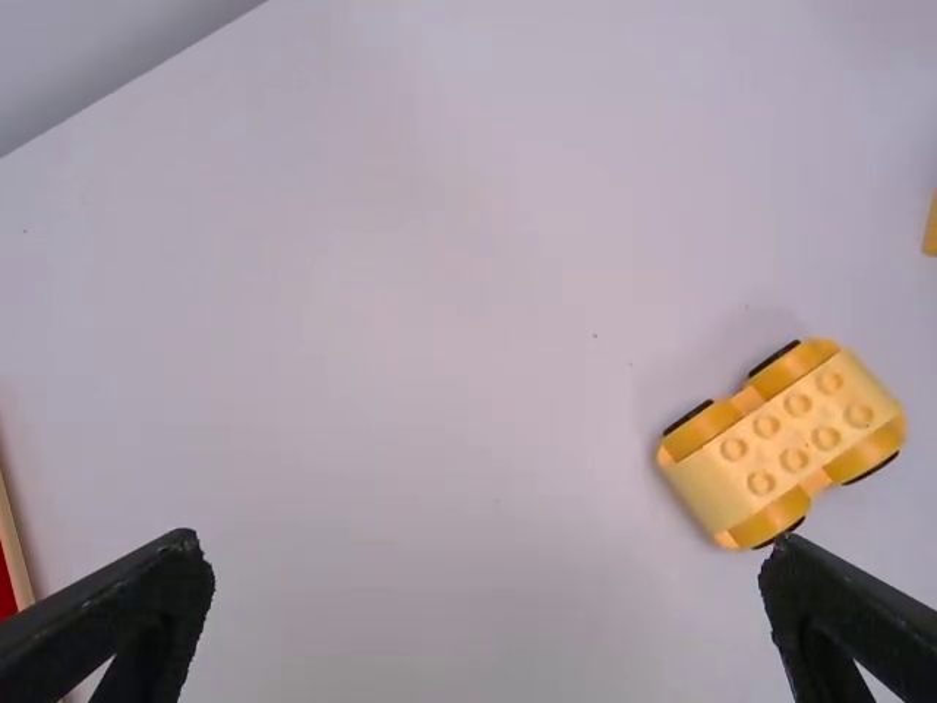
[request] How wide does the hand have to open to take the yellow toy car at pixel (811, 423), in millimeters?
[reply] 51 mm
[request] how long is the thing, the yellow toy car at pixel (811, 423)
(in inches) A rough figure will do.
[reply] 4 in
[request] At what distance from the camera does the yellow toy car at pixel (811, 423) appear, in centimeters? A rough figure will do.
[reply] 23 cm
